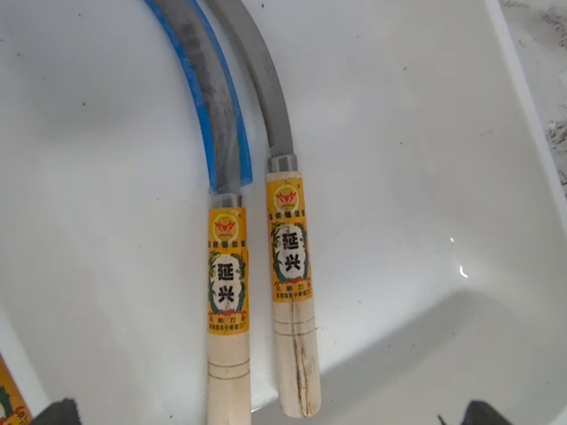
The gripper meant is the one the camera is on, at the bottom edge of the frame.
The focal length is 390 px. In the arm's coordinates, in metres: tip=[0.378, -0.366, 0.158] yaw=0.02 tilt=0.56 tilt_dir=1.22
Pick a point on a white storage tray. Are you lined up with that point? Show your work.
White storage tray: at (61, 90)
Where the gripper would land: (214, 315)
Offset right in the picture ≈ -0.080 m
Offset up in the picture ≈ 0.112 m
Picture right, in the arm's axes = (cos(yaw), sin(yaw)) = (cos(0.02), sin(0.02)) = (1.000, 0.020)
Picture up, in the arm's axes = (-sin(yaw), cos(yaw)) = (-0.020, 1.000)
Move = offset right × picture right + offset up × picture up = -0.080 × (1.000, 0.020) + 0.112 × (-0.020, 1.000) = (-0.082, 0.110) m
New position = tip + move = (0.378, -0.366) + (-0.082, 0.110) = (0.296, -0.256) m
Distance to move = √((-0.082)² + 0.110²) = 0.137 m
Lined up (within 0.02 m)? 0.137 ≥ 0.02, so no
